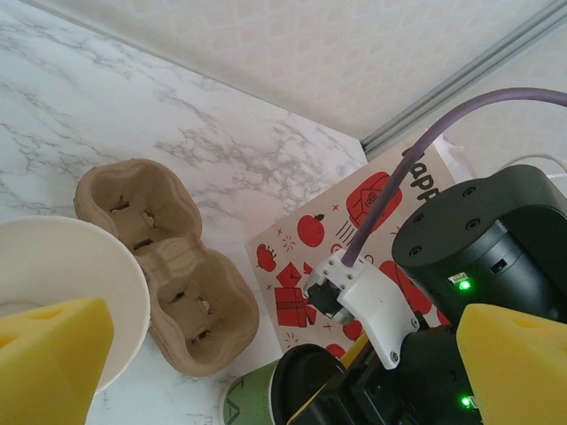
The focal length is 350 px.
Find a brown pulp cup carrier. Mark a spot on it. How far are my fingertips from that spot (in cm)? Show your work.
Where the fingertips would meet: pixel (285, 319), depth ≈ 9.5 cm
Brown pulp cup carrier: pixel (167, 258), depth ≈ 31.4 cm
Ahead = object depth - fingertip depth = 31.4 - 9.5 = 21.9 cm
Right of the fingertips ≈ -10.5 cm
Down from the fingertips ≈ 1.3 cm
Straight-line distance = √(ahead² + right² + down²) = √(21.9² + (-10.5)² + 1.3²) = 24.3 cm
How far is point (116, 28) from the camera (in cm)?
48.9
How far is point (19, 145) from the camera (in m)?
0.33
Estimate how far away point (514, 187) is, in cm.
13.5
